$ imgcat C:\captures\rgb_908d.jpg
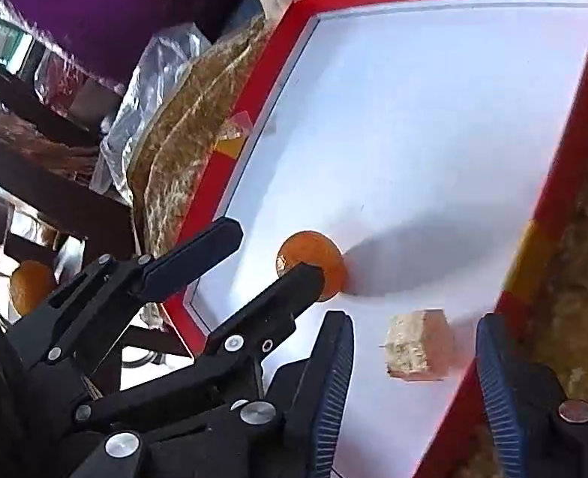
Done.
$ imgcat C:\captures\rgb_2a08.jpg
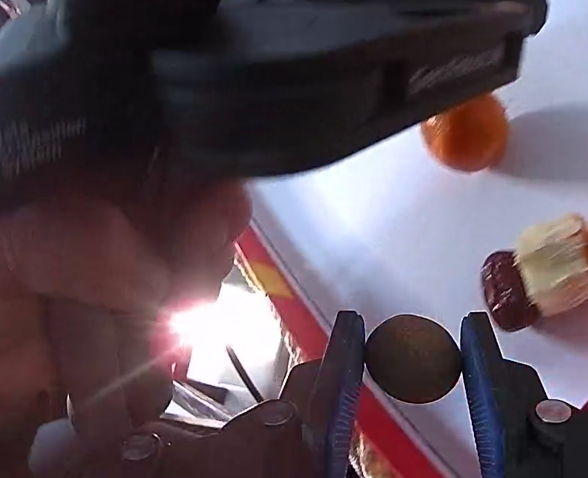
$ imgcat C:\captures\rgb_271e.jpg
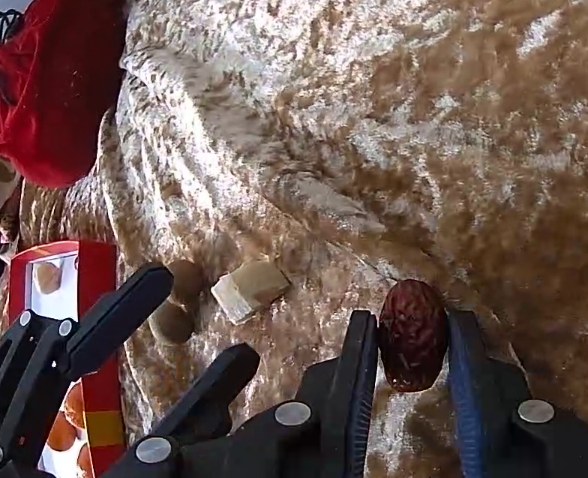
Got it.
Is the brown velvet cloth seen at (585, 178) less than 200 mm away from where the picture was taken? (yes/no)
Yes.
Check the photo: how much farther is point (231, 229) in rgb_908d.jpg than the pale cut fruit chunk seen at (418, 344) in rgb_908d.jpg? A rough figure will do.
55 mm behind.
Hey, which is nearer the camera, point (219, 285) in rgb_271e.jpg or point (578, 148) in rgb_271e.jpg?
Point (578, 148) in rgb_271e.jpg is the nearer one.
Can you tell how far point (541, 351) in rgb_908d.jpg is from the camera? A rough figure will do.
It's roughly 149 mm from the lens.
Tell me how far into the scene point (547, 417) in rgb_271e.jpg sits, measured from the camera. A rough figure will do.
Close to 70 mm.
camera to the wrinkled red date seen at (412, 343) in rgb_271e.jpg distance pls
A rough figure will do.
Estimated at 110 mm.
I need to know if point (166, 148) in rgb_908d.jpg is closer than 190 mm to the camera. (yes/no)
No.
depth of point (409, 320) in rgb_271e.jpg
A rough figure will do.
112 mm, roughly.
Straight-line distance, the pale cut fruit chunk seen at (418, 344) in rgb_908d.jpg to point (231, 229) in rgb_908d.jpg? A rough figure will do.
Close to 102 mm.
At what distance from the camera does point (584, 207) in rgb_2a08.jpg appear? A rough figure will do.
Its depth is about 136 mm.
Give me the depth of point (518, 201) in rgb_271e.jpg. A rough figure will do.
It's 108 mm away.
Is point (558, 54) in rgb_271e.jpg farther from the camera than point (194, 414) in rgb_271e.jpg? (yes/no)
No.
